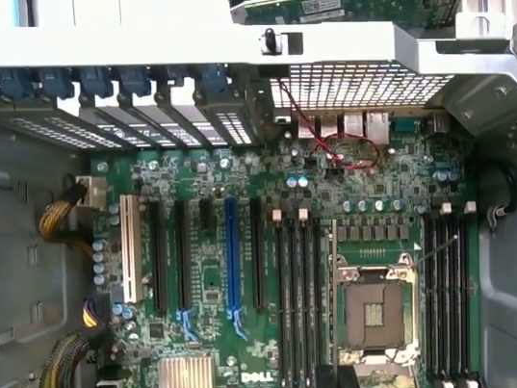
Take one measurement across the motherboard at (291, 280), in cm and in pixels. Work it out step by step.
Real span ~ 31.0 cm
Endpoints: (110, 299), (477, 262)
Span in the image = sqrt((477 - 110)**2 + (299 - 262)**2) = 369 px
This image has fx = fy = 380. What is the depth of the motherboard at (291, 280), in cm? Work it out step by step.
Depth = focal length * real span / span in the image = 380 * 31.0 / 369 = 31.9 cm
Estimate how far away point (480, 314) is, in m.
0.32
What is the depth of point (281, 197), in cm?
31.8
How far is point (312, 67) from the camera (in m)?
0.21
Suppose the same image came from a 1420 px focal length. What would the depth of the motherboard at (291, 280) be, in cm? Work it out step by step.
Depth = focal length * real span / span in the image = 1420 * 31.0 / 369 = 119.3 cm
